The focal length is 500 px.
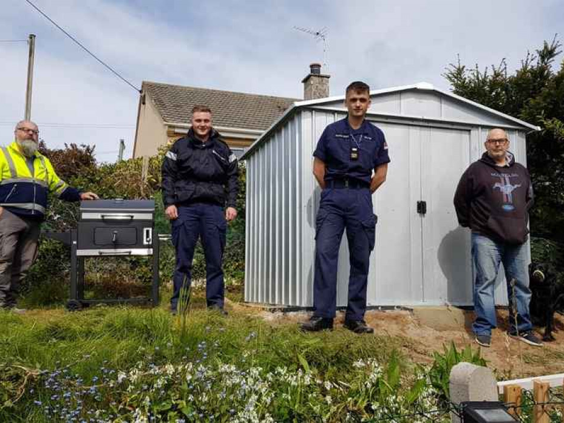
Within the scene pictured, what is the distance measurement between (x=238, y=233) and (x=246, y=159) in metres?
1.65

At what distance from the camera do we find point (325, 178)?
13.5ft

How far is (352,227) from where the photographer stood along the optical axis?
3975 millimetres

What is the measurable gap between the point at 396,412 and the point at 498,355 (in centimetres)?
177

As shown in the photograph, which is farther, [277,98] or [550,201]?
[277,98]

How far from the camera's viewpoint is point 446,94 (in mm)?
5535

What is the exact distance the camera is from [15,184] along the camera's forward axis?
458 cm

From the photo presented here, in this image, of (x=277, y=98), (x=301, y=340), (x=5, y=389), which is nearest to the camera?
(x=5, y=389)

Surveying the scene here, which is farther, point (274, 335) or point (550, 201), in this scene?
point (550, 201)

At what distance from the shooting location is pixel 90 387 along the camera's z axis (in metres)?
2.37

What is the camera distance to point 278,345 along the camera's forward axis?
9.92 feet

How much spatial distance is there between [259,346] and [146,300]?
2.25 metres

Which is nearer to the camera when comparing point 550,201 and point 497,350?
point 497,350

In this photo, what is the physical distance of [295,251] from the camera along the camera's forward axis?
5076 mm

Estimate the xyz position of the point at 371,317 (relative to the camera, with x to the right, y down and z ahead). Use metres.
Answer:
(0.82, 0.97, 4.57)

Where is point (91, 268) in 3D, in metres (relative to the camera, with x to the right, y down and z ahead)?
(-2.66, 0.80, 6.92)

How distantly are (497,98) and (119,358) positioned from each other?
7.16m

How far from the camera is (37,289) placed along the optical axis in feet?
19.3

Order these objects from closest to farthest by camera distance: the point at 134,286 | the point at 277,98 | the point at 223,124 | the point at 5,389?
the point at 5,389 → the point at 134,286 → the point at 223,124 → the point at 277,98

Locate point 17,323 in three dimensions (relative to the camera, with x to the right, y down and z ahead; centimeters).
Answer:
(-201, 85, 375)

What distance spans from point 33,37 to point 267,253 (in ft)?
43.1

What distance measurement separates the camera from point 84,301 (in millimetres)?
4606

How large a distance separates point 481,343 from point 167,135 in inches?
454
